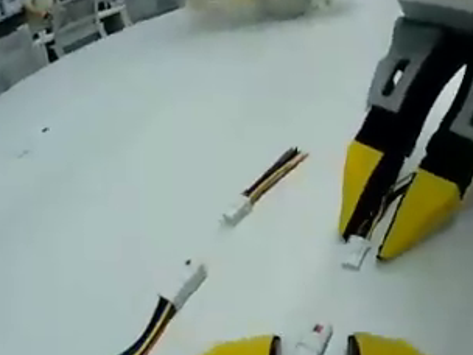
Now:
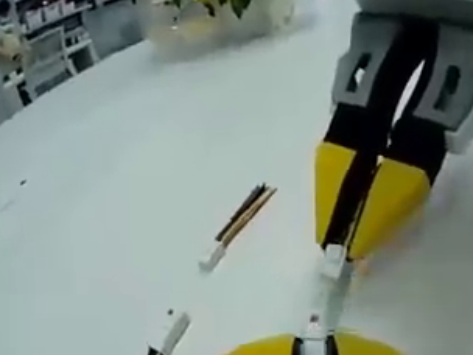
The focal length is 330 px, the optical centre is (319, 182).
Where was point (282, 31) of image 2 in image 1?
[321, 13]
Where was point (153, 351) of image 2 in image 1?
[164, 300]
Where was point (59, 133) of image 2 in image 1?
[87, 88]
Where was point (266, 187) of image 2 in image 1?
[299, 151]
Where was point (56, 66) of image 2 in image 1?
[87, 28]
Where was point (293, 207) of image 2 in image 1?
[321, 182]
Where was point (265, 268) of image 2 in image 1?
[290, 231]
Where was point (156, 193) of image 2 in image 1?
[183, 150]
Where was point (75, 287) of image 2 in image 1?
[88, 233]
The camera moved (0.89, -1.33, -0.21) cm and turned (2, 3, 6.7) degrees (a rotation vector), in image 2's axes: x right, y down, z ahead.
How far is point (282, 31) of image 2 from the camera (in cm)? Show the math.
In image 1: (321, 13)
Lens distortion: too large to triangulate
Depth by eye ≈ 73.5 cm
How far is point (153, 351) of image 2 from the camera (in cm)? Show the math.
In image 1: (164, 300)
Lens distortion: too large to triangulate
Depth by eye ≈ 13.5 cm
